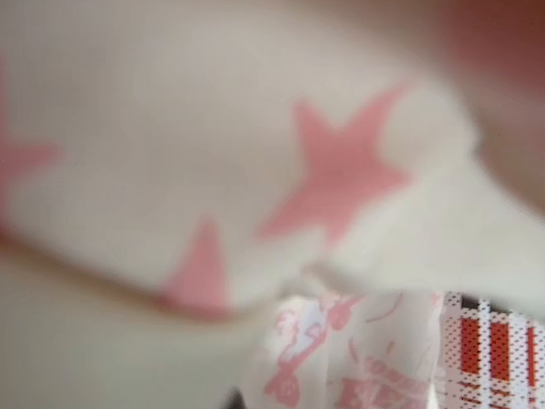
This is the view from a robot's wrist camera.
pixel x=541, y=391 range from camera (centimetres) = 56.3
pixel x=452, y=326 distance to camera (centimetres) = 61.4
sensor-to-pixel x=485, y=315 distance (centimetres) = 60.0
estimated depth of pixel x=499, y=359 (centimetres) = 58.6
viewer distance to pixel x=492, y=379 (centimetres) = 58.5
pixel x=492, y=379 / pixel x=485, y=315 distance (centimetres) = 7.2
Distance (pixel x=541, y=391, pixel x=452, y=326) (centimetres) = 10.7
